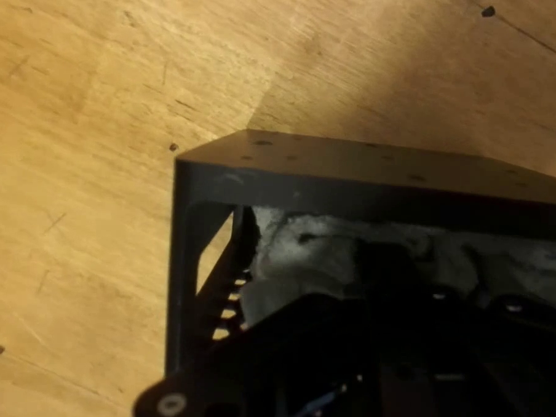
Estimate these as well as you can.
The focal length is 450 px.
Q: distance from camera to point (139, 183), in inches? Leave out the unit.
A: 10.2
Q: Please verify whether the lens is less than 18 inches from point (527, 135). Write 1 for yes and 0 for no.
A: 1
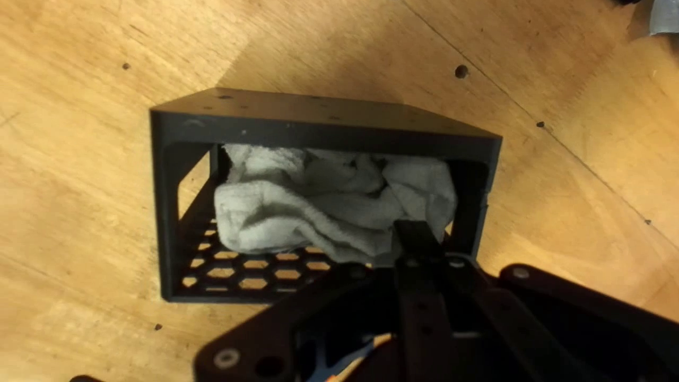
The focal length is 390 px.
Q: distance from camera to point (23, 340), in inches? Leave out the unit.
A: 11.7
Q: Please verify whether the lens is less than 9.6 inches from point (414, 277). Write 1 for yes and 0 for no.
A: 1
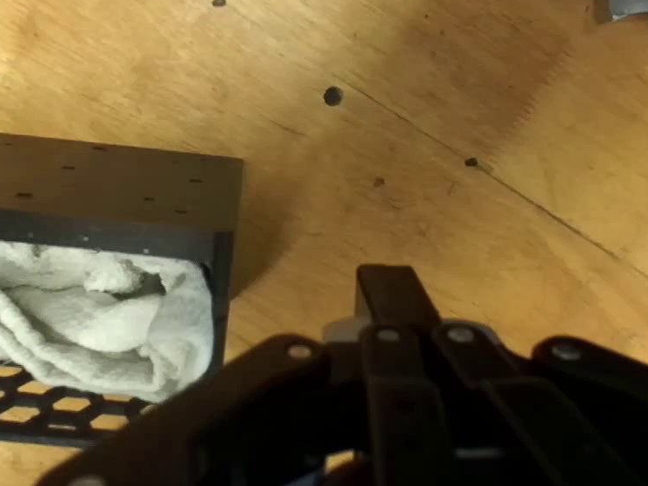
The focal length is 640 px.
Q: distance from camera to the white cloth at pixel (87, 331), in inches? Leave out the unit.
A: 8.8
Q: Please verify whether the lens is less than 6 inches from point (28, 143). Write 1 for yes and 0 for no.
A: 0
